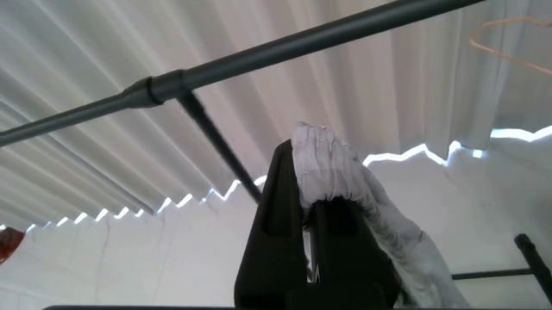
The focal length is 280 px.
checking depth order, the spot at pixel <147, 166> or the spot at pixel <69, 34> nearer the camera?
the spot at pixel <69, 34>

Depth estimate for the spot at pixel <244, 121>, please. Give it in feet. Don't use digits.
four feet

Tell me the distance from the camera to the spot at pixel <77, 71>. Give it in feet. Don't use digits.
four feet

